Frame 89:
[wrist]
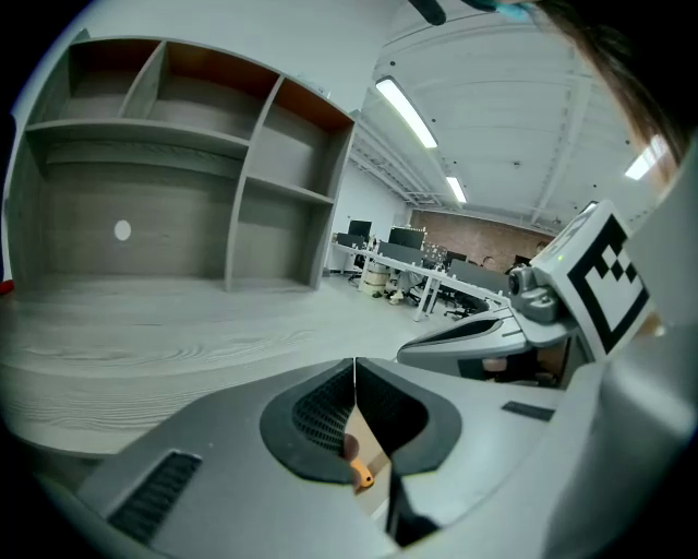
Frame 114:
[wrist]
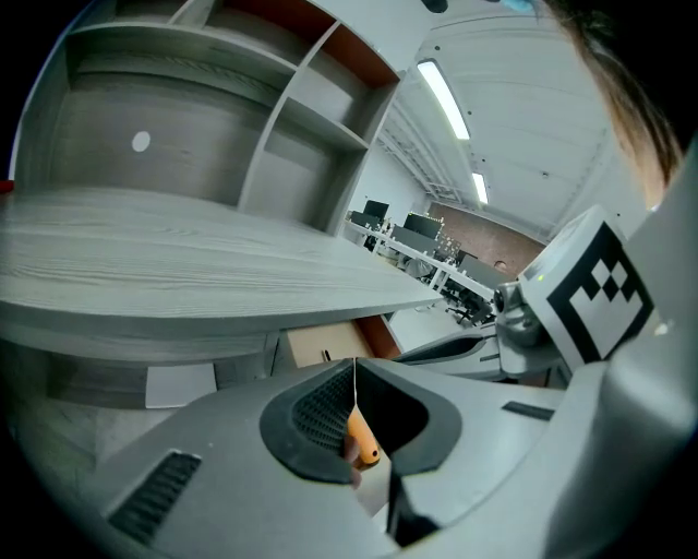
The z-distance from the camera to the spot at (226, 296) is 0.077 metres.
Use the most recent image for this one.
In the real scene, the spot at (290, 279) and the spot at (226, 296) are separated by 0.055 metres, point to point.
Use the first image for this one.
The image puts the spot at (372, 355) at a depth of 0.259 metres.
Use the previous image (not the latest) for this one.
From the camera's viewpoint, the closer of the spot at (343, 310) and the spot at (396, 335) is the spot at (396, 335).
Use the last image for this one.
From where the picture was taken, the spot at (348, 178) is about 0.438 metres away.
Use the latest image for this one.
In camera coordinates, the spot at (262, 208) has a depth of 0.412 metres.
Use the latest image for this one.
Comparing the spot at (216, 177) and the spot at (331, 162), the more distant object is the spot at (331, 162).
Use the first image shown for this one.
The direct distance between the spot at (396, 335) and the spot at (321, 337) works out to 0.165 metres.
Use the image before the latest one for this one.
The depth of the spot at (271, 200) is 0.440 metres.
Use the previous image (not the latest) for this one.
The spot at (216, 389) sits 0.125 metres from the camera.
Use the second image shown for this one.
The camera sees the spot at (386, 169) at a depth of 3.395 metres.
